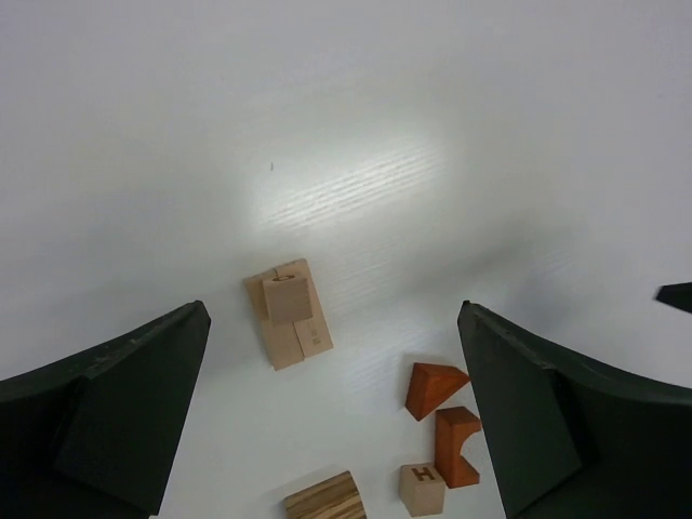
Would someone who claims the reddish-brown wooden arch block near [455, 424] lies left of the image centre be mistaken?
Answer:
Yes
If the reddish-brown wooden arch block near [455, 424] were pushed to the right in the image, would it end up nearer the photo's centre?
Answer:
No
